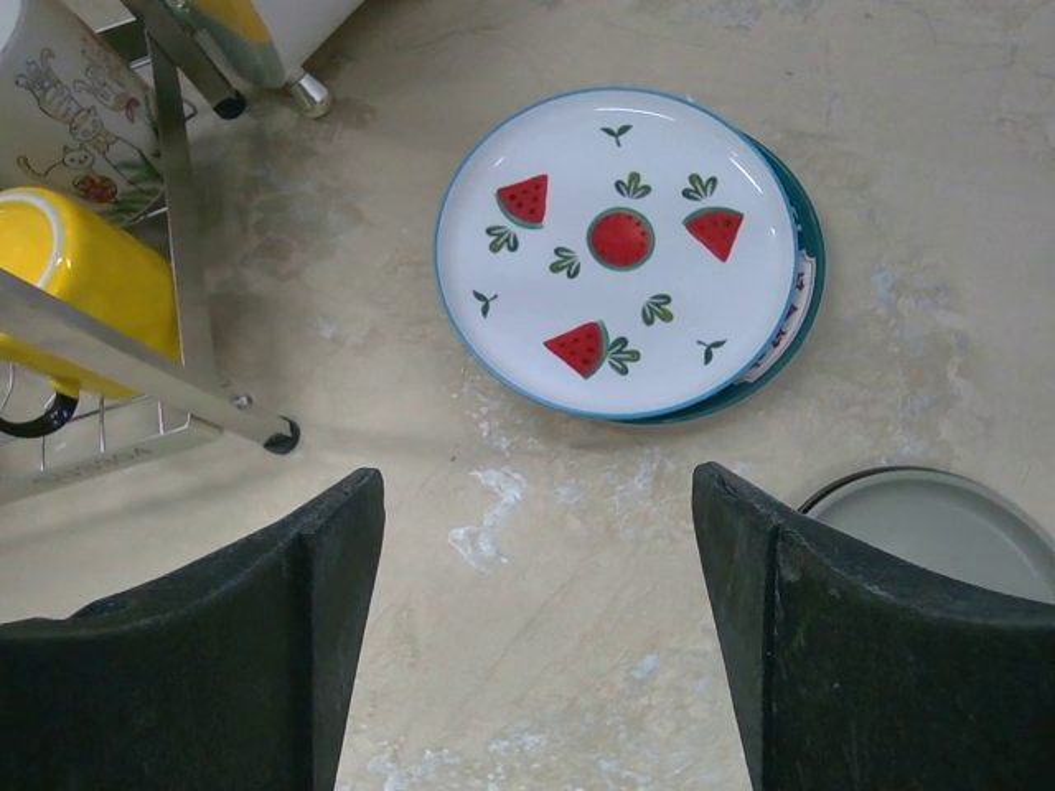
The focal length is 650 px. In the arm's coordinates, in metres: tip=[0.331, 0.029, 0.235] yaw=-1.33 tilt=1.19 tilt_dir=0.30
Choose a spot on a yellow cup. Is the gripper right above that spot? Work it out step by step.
Yellow cup: at (56, 246)
Spot straight below the gripper: (596, 547)
Offset right in the picture ≈ -0.233 m
Offset up in the picture ≈ 0.126 m
Picture right, in the arm's axes = (cos(yaw), sin(yaw)) = (cos(-1.33), sin(-1.33)) = (0.238, -0.971)
Picture up, in the arm's axes = (-sin(yaw), cos(yaw)) = (0.971, 0.238)
Move = offset right × picture right + offset up × picture up = -0.233 × (0.238, -0.971) + 0.126 × (0.971, 0.238) = (0.067, 0.256) m
Goal = tip + move = (0.331, 0.029) + (0.067, 0.256) = (0.398, 0.285) m
Length of the move = √(0.067² + 0.256²) = 0.265 m
Lined up (within 0.02 m)? 0.265 ≥ 0.02, so no
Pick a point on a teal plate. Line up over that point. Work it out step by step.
Teal plate: at (811, 238)
Spot straight below the gripper: (596, 547)
Offset right in the picture ≈ 0.128 m
Offset up in the picture ≈ 0.166 m
Picture right, in the arm's axes = (cos(yaw), sin(yaw)) = (cos(-1.33), sin(-1.33)) = (0.238, -0.971)
Picture up, in the arm's axes = (-sin(yaw), cos(yaw)) = (0.971, 0.238)
Move = offset right × picture right + offset up × picture up = 0.128 × (0.238, -0.971) + 0.166 × (0.971, 0.238) = (0.192, -0.085) m
Goal = tip + move = (0.331, 0.029) + (0.192, -0.085) = (0.523, -0.056) m
Length of the move = √(0.192² + (-0.085)²) = 0.210 m
Lined up before the move (within 0.02 m)? 0.210 ≥ 0.02, so no
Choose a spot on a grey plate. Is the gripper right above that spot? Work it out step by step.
Grey plate: at (943, 523)
Spot straight below the gripper: (596, 547)
Offset right in the picture ≈ 0.176 m
Offset up in the picture ≈ 0.007 m
Picture right, in the arm's axes = (cos(yaw), sin(yaw)) = (cos(-1.33), sin(-1.33)) = (0.238, -0.971)
Picture up, in the arm's axes = (-sin(yaw), cos(yaw)) = (0.971, 0.238)
Move = offset right × picture right + offset up × picture up = 0.176 × (0.238, -0.971) + 0.007 × (0.971, 0.238) = (0.049, -0.169) m
Goal = tip + move = (0.331, 0.029) + (0.049, -0.169) = (0.380, -0.140) m
Length of the move = √(0.049² + (-0.169)²) = 0.176 m
Lined up (within 0.02 m)? 0.176 ≥ 0.02, so no
